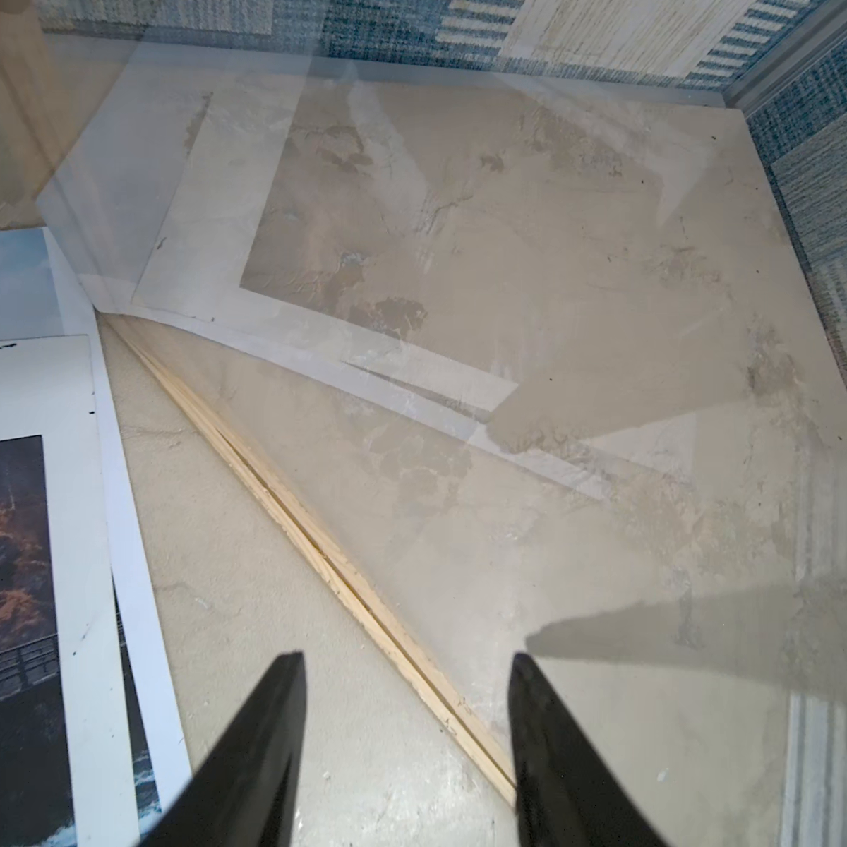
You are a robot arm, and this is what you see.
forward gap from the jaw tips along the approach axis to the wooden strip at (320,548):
16.0 centimetres.
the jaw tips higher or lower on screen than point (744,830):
Higher.
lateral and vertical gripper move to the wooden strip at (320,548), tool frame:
4.8 centimetres left, 11.1 centimetres down.
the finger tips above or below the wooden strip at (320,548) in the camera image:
Below.
